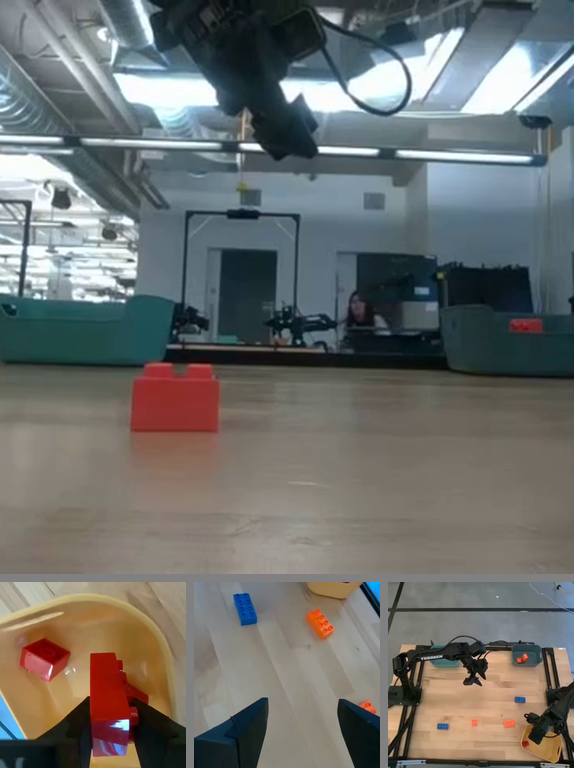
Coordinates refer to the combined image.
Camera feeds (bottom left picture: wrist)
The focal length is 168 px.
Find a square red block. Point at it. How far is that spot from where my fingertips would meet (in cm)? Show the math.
Where the fingertips would meet: at (112, 703), depth ~ 10.9 cm
Square red block: at (44, 658), depth ~ 13.4 cm
Forward = object depth - fingertip depth = 13.4 - 10.9 = 2.5 cm
Right of the fingertips ~ -5.2 cm
Down from the fingertips ~ -3.2 cm
Straight-line distance = sqrt(forward**2 + right**2 + down**2) = sqrt(2.5**2 + (-5.2)**2 + (-3.2)**2) = 6.6 cm
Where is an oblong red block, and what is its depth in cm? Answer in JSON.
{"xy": [107, 680], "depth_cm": 9.9}
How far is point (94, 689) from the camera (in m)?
0.092
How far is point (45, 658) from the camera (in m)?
0.135
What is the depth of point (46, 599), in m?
0.150
